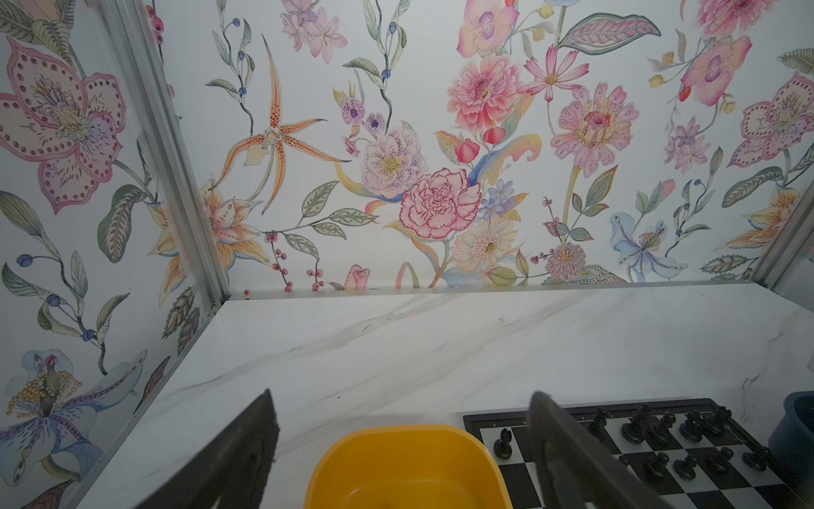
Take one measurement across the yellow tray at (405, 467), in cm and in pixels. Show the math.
True size ≈ 15.5 cm
Edge pixels: (316, 467), (497, 467)
Size in the image = 497 - 316 = 181 px
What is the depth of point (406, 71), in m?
0.454
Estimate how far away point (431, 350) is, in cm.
44.3
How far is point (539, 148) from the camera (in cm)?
52.4
